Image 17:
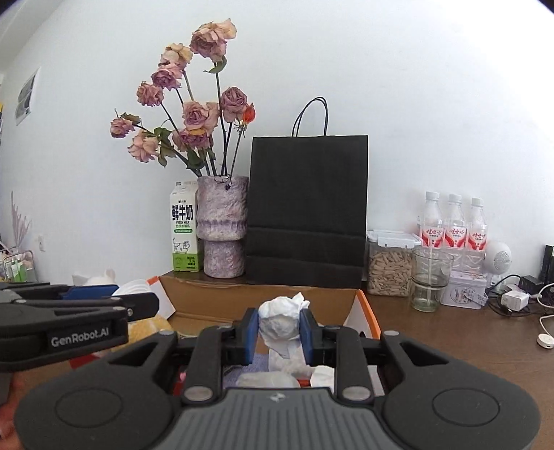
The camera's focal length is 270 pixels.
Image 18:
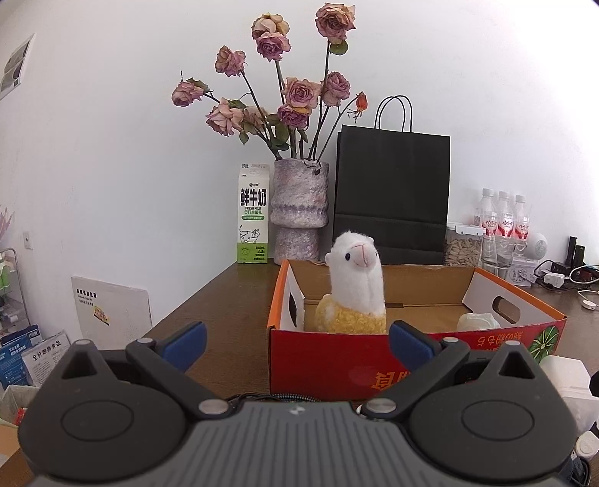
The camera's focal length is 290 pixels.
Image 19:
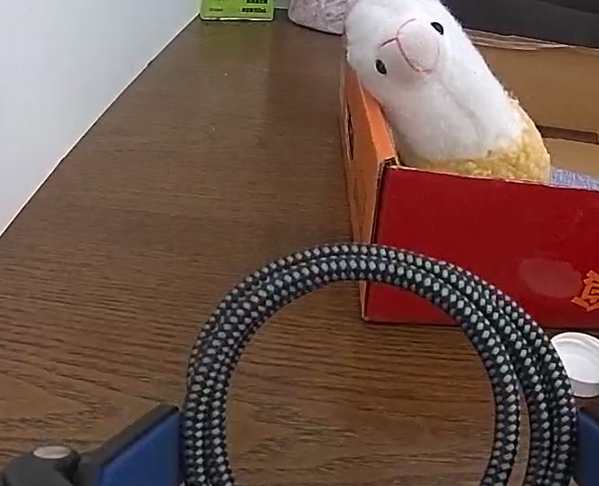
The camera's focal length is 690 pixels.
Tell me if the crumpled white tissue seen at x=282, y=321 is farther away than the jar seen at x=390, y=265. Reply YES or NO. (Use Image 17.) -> NO.
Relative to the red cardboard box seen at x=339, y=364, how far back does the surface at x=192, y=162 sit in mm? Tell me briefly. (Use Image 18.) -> Roughly 537 mm.
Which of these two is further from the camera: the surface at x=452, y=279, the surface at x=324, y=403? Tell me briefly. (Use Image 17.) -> The surface at x=452, y=279 is the more distant one.
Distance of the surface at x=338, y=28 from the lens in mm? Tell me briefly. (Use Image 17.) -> Approximately 568 mm.
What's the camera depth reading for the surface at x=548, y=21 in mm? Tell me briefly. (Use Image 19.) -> 605 mm.
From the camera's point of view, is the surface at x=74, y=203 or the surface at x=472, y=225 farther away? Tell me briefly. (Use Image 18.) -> The surface at x=74, y=203.
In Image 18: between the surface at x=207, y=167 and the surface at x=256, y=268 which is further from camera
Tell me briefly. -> The surface at x=207, y=167, I'd say.
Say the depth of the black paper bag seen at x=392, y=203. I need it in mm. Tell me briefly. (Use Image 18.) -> Close to 597 mm.
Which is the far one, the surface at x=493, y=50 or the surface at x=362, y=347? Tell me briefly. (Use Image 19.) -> The surface at x=493, y=50 sits farther back.
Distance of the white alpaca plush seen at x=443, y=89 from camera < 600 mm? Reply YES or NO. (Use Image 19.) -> YES.
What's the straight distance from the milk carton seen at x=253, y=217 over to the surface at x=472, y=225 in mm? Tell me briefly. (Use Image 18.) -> Around 565 mm, point to point.
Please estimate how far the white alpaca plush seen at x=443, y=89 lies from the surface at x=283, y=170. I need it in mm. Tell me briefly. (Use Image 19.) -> My estimate is 144 mm.
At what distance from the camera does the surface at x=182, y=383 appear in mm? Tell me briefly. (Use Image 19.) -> 245 mm or so.
